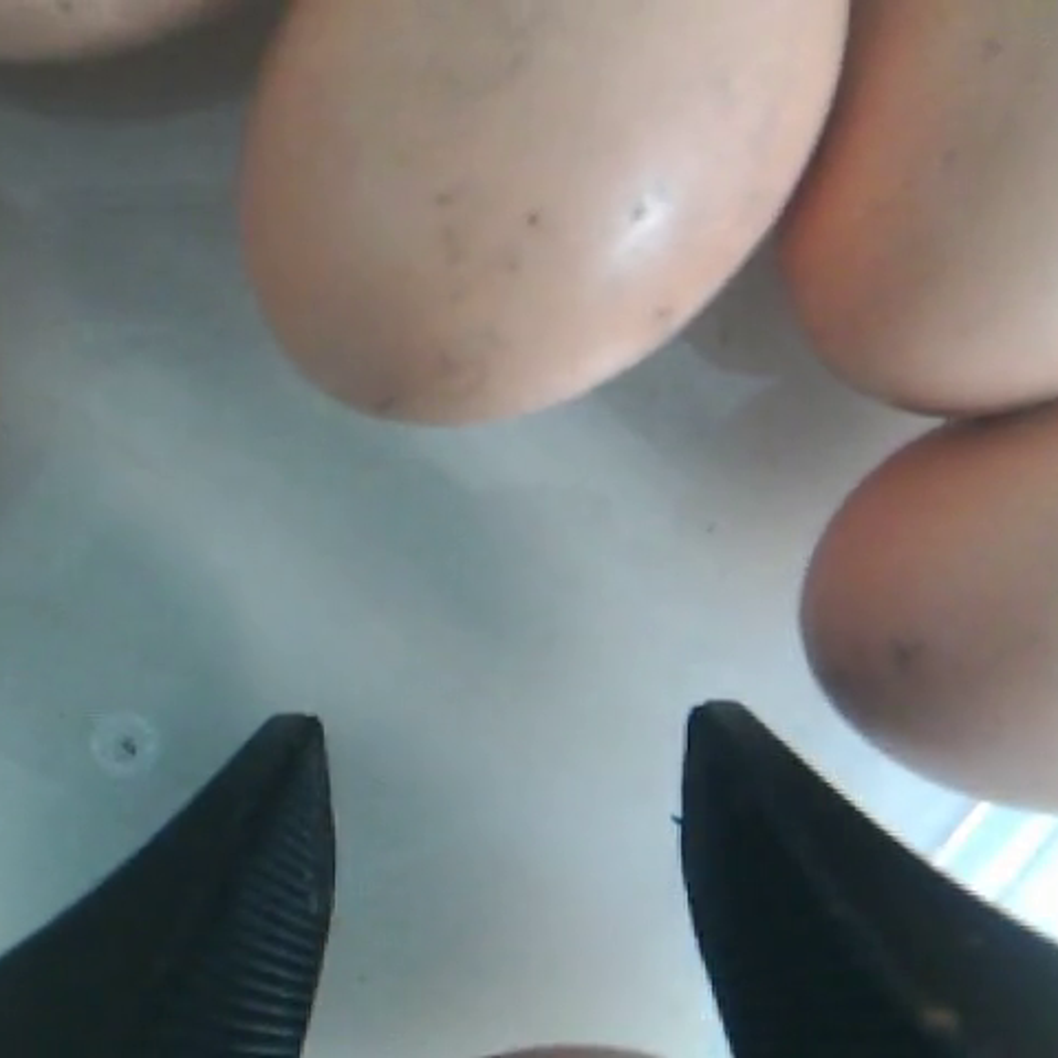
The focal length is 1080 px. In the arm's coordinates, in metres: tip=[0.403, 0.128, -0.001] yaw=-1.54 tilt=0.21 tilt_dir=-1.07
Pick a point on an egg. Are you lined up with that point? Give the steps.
Egg: at (538, 199)
Where the gripper would land: (474, 721)
Error right in the picture ≈ -0.004 m
Error up in the picture ≈ 0.063 m
Picture right, in the arm's axes = (cos(yaw), sin(yaw)) = (cos(-1.54), sin(-1.54)) = (0.031, -1.000)
Picture up, in the arm's axes = (-sin(yaw), cos(yaw)) = (1.000, 0.031)
Move = error right · picture right + error up · picture up = -0.004 · (0.031, -1.000) + 0.063 · (1.000, 0.031) = (0.063, 0.006) m
Goal = tip + move = (0.403, 0.128) + (0.063, 0.006) = (0.466, 0.134) m
Length of the move = √(0.063² + 0.006²) = 0.063 m
Lined up (within 0.02 m)? 0.063 ≥ 0.02, so no
